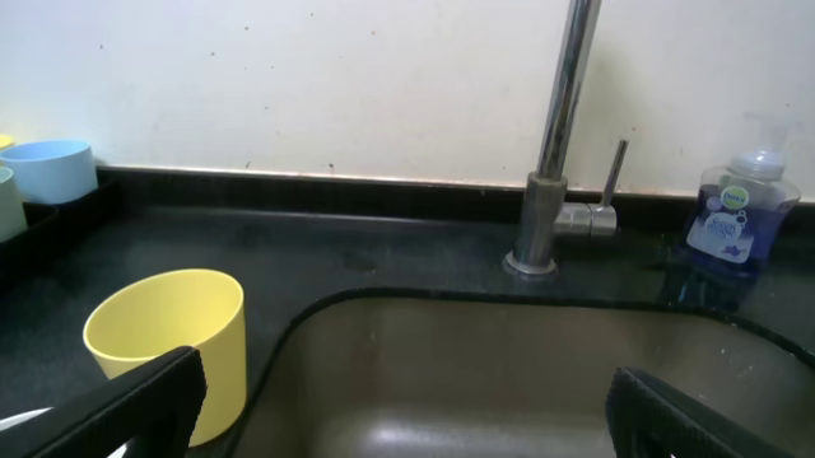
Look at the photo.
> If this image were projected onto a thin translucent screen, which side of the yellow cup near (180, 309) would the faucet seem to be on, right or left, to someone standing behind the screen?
left
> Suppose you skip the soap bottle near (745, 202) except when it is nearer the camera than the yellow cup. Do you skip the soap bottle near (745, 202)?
yes
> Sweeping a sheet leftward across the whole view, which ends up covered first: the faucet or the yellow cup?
the faucet
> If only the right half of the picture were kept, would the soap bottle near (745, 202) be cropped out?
no
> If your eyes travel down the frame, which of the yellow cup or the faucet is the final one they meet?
the yellow cup
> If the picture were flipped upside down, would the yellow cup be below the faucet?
no
